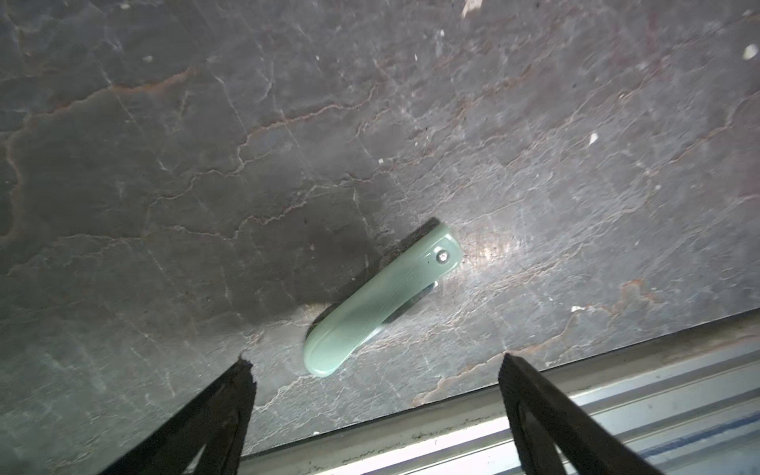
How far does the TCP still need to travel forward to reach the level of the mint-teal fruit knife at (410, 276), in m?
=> 0.046m
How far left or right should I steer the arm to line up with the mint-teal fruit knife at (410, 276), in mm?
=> 16mm to the right
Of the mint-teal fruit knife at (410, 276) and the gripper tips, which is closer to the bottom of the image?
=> the gripper tips
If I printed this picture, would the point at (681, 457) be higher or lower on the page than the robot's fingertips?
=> lower
